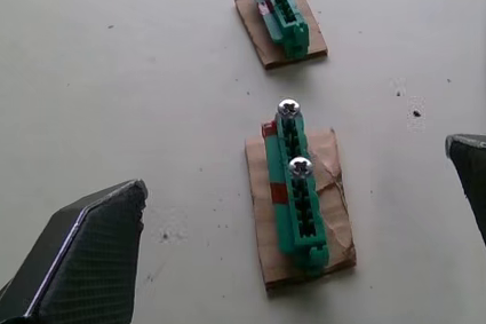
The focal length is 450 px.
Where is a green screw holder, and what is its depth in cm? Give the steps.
Location: (300, 226)
Edges: (278, 107), (308, 273)
Size in the image = sqrt((308 - 278)^2 + (273 - 107)^2) = 169 px
Physical size: about 4.9 cm
Depth = focal length * physical size / size in the image = 450 * 4.9 / 169 = 13.0 cm
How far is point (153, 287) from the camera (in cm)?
11.9
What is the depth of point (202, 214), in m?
0.133
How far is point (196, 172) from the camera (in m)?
0.141
